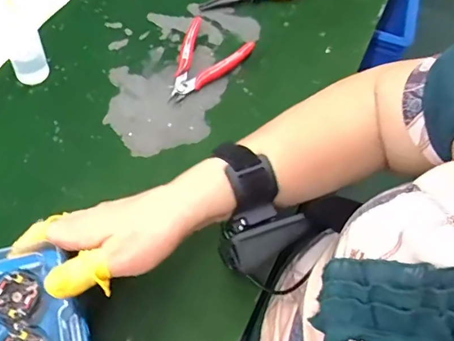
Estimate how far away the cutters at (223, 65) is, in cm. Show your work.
Edge pixels: (171, 97), (255, 42)
True size ≈ 11.6 cm
Apparent size = √((255 - 171)² + (97 - 42)²) = 100 px
Focal length ≈ 430 px
Distance from the camera = focal length × true size / apparent size = 430 × 11.6 / 100 = 49.9 cm
